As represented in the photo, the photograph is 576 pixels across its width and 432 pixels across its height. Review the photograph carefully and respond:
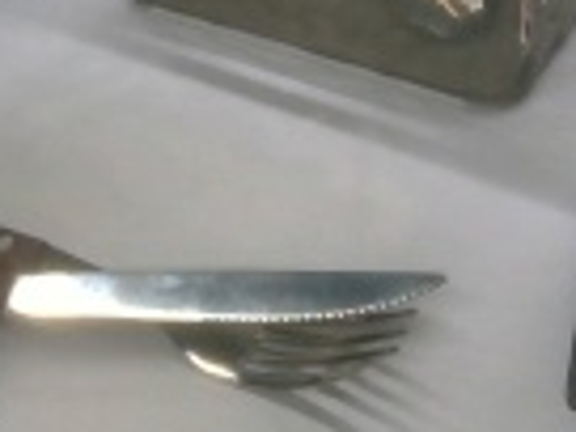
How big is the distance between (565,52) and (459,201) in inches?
2.54

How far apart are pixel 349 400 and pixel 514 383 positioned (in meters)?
0.036

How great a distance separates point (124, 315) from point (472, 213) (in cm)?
9.3

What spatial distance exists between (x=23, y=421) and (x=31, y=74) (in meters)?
0.138

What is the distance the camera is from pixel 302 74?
0.289 metres

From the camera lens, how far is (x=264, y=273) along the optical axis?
0.227 metres

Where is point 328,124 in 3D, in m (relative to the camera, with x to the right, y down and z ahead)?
(0.011, -0.027, 0.272)

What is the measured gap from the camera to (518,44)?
0.821 ft

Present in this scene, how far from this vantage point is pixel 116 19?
325 mm

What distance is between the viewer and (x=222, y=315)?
222 mm

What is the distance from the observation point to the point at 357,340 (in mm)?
220

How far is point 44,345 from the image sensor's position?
234mm

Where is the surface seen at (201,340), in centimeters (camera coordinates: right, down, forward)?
(-2.2, 3.1, 22.6)

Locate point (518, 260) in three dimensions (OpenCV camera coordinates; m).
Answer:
(0.055, 0.011, 0.231)

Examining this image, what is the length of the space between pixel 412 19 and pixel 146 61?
96 millimetres

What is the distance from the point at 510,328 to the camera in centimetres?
21.8

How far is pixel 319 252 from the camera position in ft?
0.792
